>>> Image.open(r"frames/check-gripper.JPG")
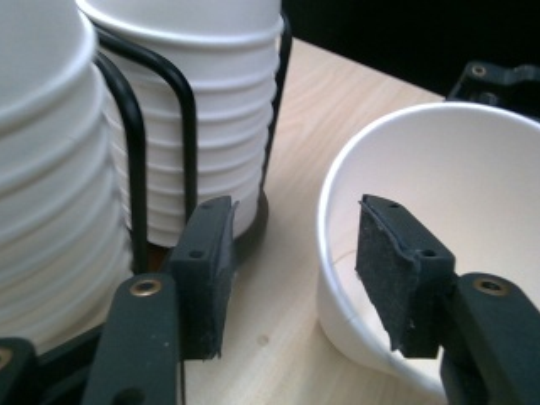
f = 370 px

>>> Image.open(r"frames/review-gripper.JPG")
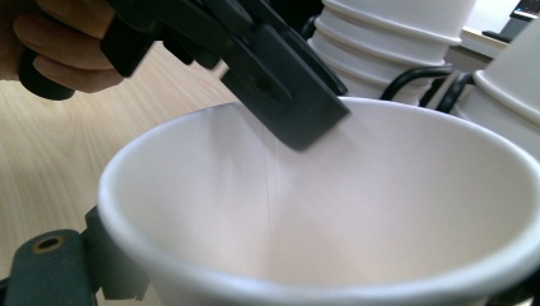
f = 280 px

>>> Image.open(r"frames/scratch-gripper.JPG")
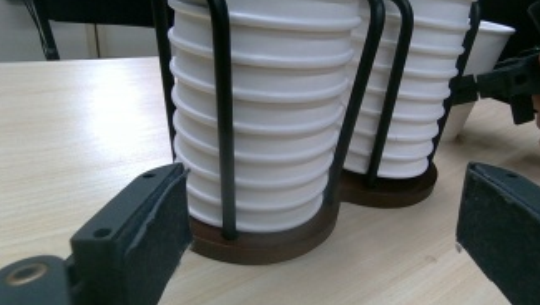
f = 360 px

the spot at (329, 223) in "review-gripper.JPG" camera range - 10 cm
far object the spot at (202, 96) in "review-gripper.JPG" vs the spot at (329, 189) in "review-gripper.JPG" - the spot at (202, 96) in "review-gripper.JPG"
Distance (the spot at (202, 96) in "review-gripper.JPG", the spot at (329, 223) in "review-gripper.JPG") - 27 cm
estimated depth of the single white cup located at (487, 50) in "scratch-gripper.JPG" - 28 cm
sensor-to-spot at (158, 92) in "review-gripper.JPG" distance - 32 cm
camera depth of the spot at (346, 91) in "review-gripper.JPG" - 13 cm
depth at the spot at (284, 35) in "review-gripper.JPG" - 13 cm
